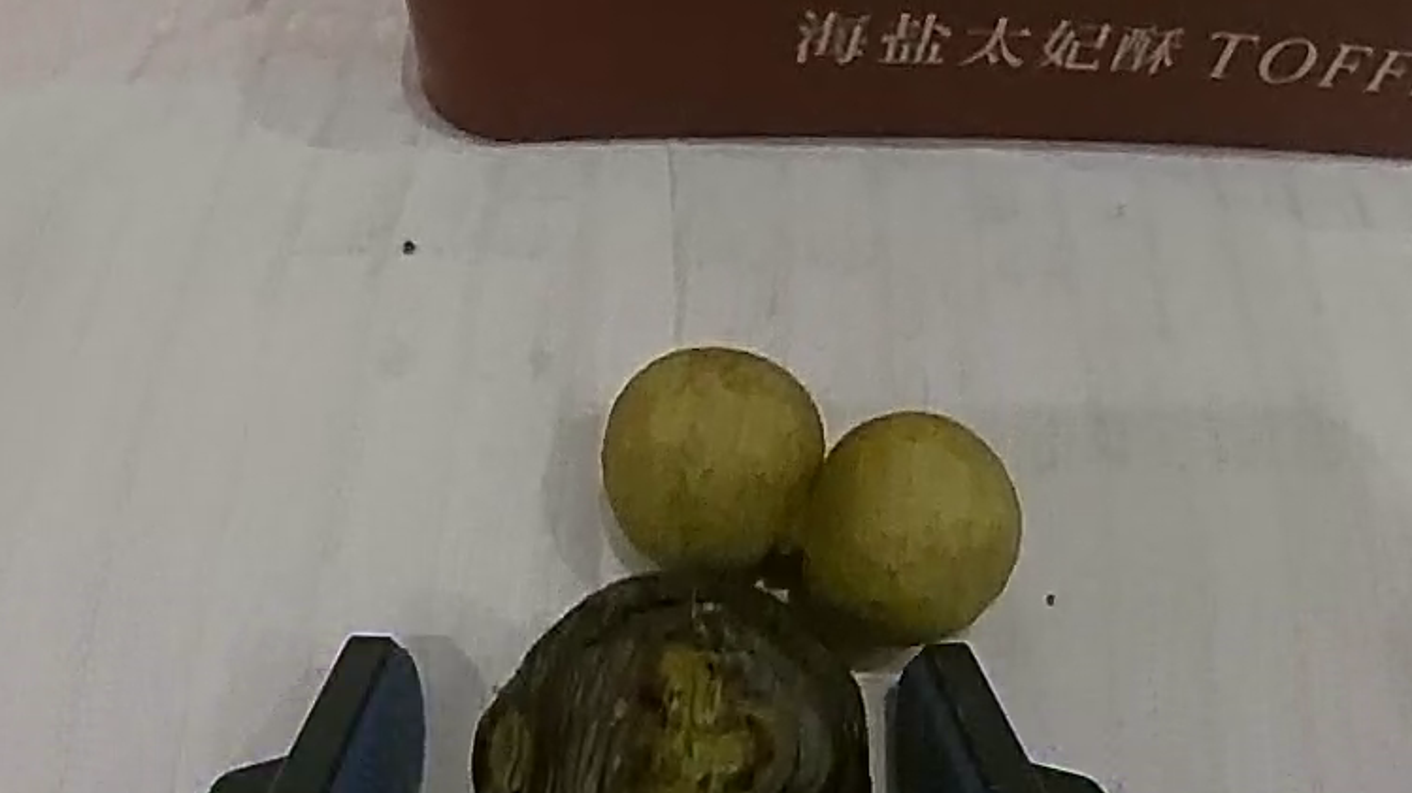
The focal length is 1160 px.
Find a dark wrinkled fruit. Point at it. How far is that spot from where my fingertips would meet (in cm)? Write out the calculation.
Where the fingertips would meet: at (652, 665), depth ≈ 13.1 cm
Dark wrinkled fruit: at (672, 758), depth ≈ 9.7 cm
Forward = object depth − fingertip depth = 9.7 − 13.1 = -3.4 cm
Right of the fingertips ≈ 0.2 cm
Down from the fingertips ≈ 0.0 cm
Total distance = √(forward² + right² + down²) = √((-3.4)² + 0.2² + 0.0²) = 3.4 cm
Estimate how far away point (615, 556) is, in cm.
13.4
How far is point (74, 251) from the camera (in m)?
0.155
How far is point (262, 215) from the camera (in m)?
0.158
